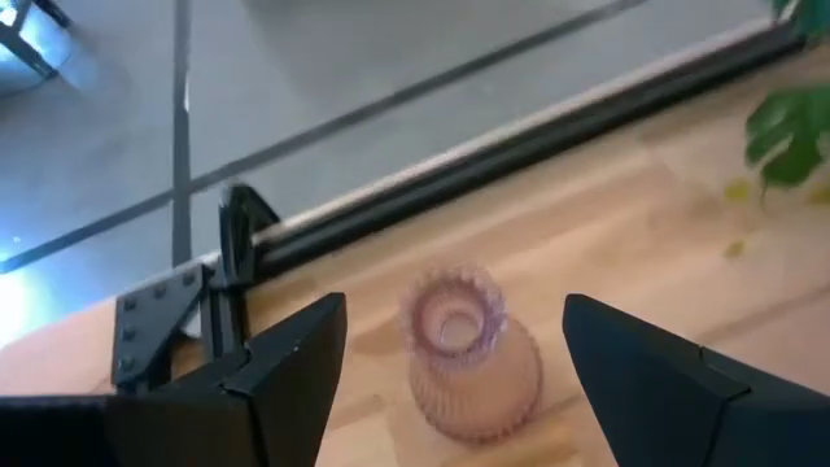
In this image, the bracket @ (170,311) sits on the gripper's left.
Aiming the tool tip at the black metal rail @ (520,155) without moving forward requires 4.8 cm right and 1.7 cm up.
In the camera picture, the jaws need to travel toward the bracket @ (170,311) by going down.
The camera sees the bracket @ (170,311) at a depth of 21.8 cm.
